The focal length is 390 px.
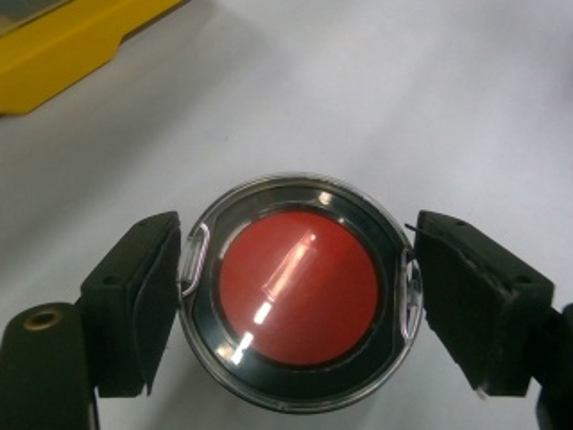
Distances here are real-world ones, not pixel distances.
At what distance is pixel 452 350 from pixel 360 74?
0.16m

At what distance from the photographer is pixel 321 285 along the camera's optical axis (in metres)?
0.08

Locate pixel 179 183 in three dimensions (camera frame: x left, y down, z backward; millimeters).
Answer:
(43, -13, -155)

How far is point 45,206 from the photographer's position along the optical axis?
13.9 cm

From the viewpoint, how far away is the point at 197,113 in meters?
0.17

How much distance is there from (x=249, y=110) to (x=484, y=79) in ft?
0.45

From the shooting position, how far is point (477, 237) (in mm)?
85

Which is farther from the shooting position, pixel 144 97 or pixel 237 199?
pixel 144 97

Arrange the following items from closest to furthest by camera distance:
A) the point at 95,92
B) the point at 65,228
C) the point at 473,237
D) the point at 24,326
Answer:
the point at 24,326 < the point at 473,237 < the point at 65,228 < the point at 95,92

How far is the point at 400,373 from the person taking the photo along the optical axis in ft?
0.44

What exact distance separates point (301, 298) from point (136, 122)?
4.84 inches

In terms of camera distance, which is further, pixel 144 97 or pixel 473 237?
pixel 144 97

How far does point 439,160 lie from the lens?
7.38 inches

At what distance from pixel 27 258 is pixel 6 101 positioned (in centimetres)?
6.6

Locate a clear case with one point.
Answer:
(298, 291)

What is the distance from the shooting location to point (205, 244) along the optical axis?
85 millimetres

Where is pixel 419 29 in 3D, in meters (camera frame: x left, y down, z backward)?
(-0.080, -0.112, -0.238)

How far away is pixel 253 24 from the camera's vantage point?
0.21m
